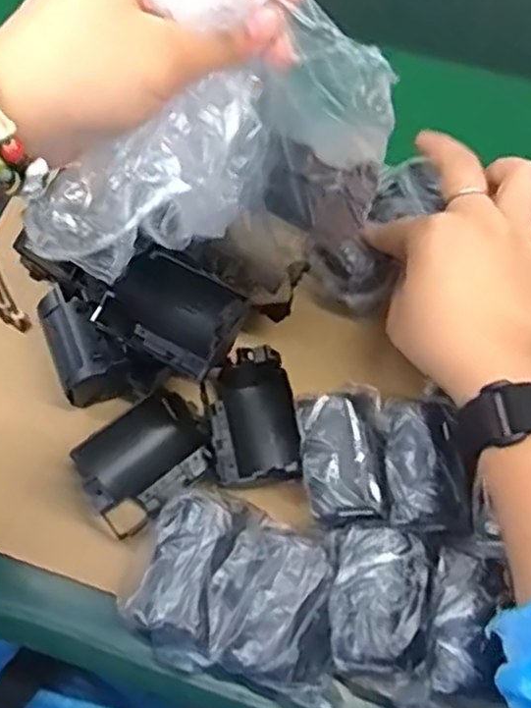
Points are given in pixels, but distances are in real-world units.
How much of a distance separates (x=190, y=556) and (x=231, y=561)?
20 mm

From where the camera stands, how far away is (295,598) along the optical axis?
0.341 metres

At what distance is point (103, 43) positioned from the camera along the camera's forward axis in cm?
24.5

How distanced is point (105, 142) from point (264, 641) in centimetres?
23.2

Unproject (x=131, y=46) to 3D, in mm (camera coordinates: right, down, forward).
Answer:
(-47, -108, 247)

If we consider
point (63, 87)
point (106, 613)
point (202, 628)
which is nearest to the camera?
point (63, 87)

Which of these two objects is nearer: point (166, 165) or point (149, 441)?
point (166, 165)

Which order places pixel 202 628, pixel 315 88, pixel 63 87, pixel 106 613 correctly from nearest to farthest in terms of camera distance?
pixel 63 87
pixel 315 88
pixel 202 628
pixel 106 613

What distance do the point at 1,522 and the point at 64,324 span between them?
0.116m

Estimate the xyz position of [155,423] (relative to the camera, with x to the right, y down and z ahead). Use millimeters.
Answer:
(-62, 39, 401)

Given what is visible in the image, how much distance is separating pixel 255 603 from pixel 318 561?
3.7 cm

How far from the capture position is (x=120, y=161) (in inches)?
10.42

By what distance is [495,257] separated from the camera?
35.2 cm

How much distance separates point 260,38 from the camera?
0.273 m

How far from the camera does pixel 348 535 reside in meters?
0.363

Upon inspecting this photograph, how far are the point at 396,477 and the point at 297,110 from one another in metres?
0.190

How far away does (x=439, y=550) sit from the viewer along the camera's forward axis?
0.364 m

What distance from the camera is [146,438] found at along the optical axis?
0.399 metres

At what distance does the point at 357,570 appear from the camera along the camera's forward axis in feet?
1.159

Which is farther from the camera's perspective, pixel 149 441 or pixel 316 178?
pixel 149 441

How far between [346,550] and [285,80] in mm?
221

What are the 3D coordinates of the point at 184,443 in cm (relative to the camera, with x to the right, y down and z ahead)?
(-4.6, 5.0, 40.0)

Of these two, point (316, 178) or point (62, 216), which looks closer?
point (62, 216)
